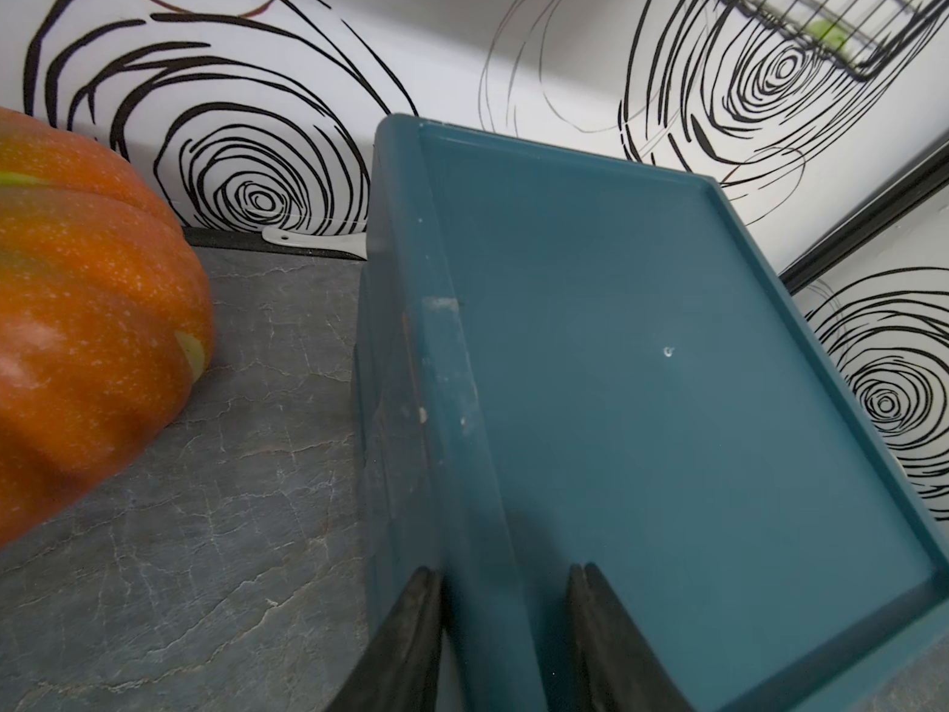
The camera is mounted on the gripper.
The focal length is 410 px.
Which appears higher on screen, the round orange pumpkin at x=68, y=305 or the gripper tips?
the round orange pumpkin at x=68, y=305

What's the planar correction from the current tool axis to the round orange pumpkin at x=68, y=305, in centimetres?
18.3 cm to the left and 2.7 cm up

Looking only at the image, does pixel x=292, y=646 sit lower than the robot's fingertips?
yes

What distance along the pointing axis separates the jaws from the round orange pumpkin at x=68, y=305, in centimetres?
9.9 cm

